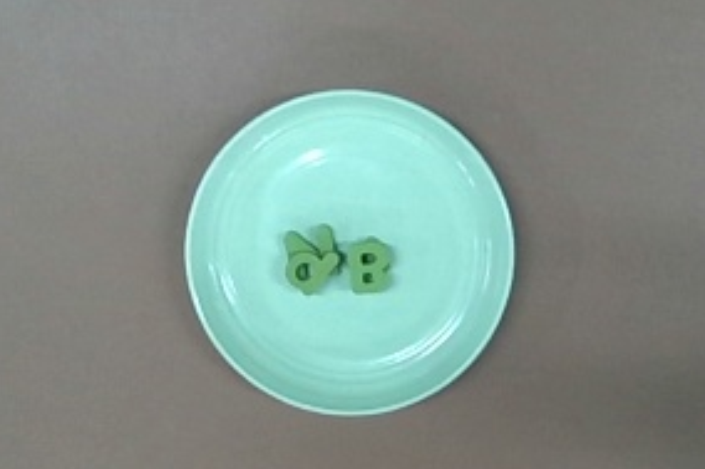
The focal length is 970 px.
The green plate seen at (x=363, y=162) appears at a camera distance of 59.8cm.
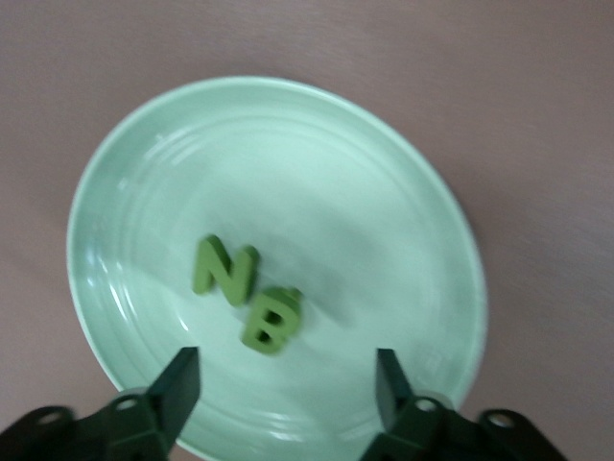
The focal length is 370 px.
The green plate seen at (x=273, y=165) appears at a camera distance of 17.5cm.
